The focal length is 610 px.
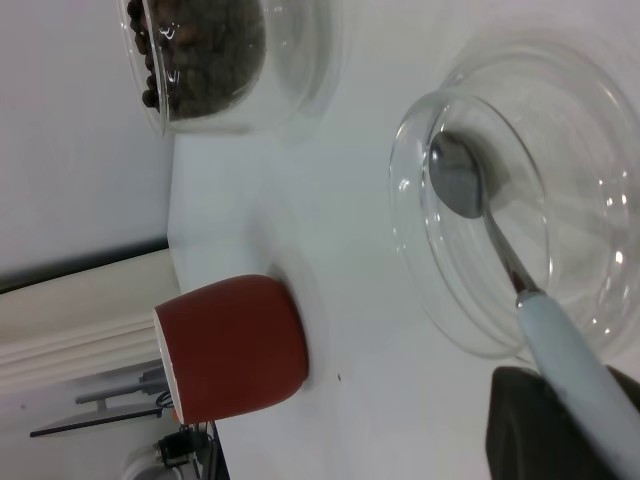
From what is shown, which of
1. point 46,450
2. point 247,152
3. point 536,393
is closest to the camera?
point 536,393

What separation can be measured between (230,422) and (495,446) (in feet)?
2.382

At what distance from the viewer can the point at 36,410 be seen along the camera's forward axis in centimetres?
203.2

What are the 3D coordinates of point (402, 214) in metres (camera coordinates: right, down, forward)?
(0.035, -0.013, 0.243)

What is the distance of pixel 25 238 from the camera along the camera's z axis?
90.2cm

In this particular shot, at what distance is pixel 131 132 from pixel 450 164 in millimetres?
582

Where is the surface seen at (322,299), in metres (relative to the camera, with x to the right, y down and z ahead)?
(0.004, 0.031, 0.358)

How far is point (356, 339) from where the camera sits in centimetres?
32.1

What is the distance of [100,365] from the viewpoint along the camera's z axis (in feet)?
3.294

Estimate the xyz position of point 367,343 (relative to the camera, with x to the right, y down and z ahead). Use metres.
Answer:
(0.027, 0.050, 0.309)

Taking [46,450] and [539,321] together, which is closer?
[539,321]

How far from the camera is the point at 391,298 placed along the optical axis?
27.2cm

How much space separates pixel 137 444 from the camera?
9.538 ft

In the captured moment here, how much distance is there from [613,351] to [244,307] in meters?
0.267

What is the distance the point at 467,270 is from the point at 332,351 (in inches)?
6.63

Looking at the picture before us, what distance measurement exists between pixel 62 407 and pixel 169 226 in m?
1.380

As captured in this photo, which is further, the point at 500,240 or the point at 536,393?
the point at 500,240

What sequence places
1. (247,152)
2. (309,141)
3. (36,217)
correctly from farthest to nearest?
(36,217) → (247,152) → (309,141)

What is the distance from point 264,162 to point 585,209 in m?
0.272

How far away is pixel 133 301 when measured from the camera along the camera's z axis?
101.1cm

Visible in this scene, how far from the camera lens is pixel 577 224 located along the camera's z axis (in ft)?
0.519

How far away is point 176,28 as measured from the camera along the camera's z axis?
239 millimetres

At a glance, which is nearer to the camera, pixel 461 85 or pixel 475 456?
pixel 461 85
